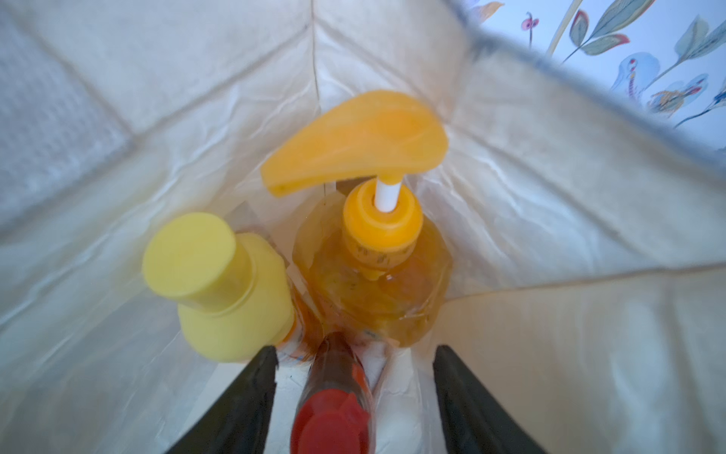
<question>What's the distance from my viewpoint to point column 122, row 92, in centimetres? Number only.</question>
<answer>6.5</answer>
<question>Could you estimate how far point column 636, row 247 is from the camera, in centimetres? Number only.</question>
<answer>6.4</answer>
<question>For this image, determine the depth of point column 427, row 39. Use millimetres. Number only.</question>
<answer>63</answer>
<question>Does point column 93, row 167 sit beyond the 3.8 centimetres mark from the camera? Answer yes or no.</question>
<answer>Yes.</answer>
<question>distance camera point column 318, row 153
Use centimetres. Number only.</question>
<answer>6.9</answer>
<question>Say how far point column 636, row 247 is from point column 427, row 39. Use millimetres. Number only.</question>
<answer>72</answer>
